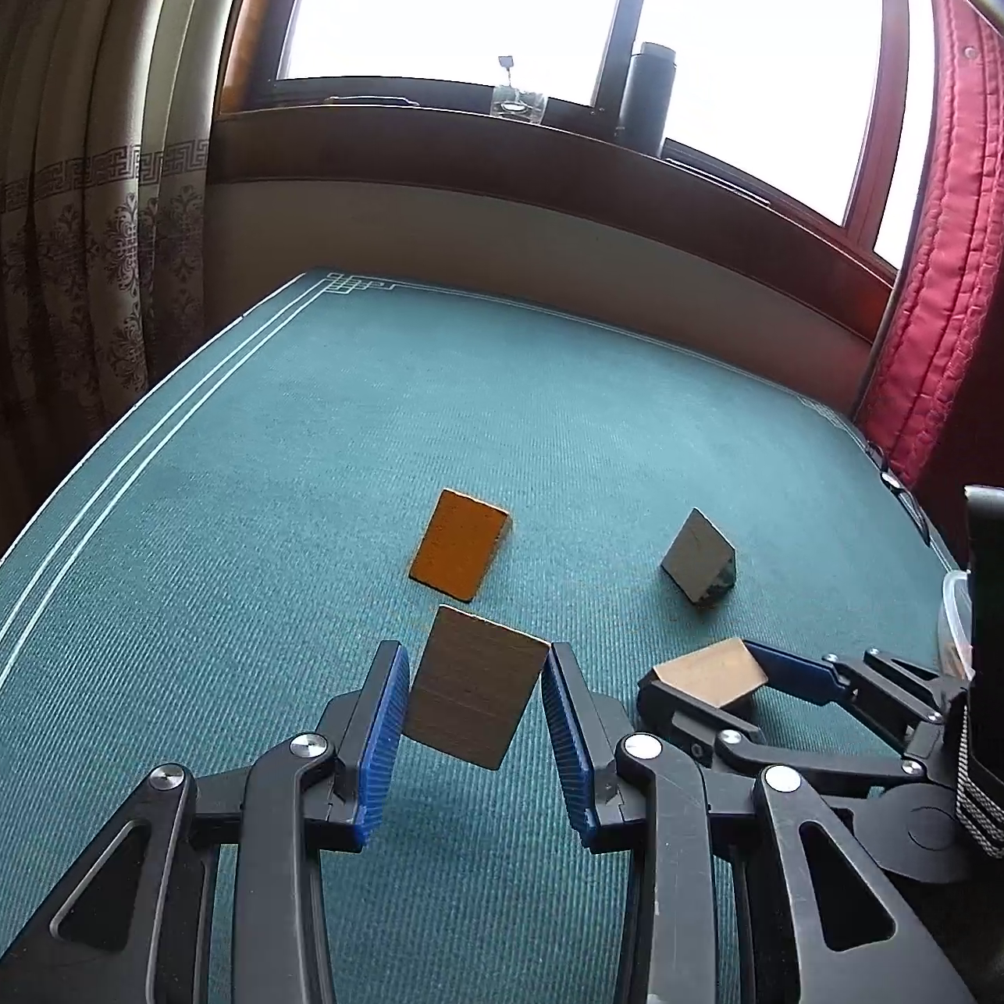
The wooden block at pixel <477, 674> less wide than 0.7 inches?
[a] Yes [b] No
b
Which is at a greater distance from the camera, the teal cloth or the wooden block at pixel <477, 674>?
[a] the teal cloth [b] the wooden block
a
